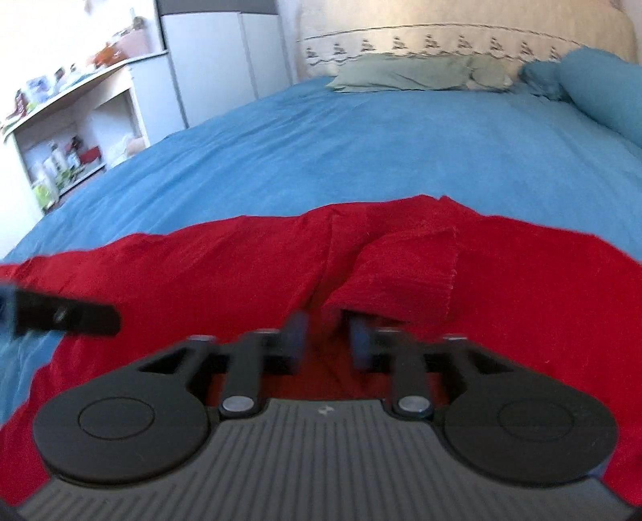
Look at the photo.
Seen from the camera, the spot at x=478, y=298 lies at a depth of 16.4 centimeters.
Measured in 3D, the distance from the spot at x=428, y=144 to the spot at x=473, y=361 is 44.5 centimeters.
In camera coordinates, the spot at x=389, y=147 has a depth of 44.5 centimeters.
